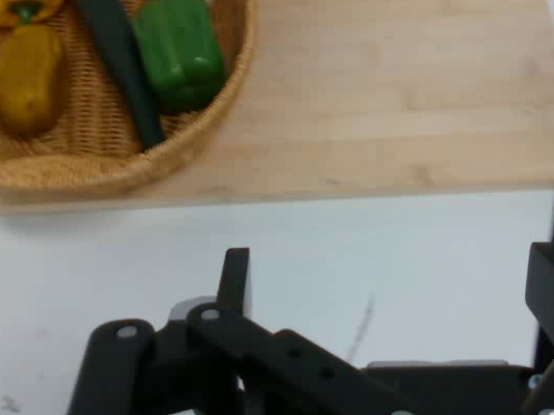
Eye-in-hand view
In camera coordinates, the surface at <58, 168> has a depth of 46.3 centimetres.
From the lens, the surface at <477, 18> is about 56.8 centimetres away.
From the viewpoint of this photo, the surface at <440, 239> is 48.8 centimetres away.
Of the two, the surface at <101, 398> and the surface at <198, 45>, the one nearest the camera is the surface at <101, 398>.
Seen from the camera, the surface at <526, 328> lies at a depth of 46.0 centimetres.
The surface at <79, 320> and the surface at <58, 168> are 11.3 centimetres apart.
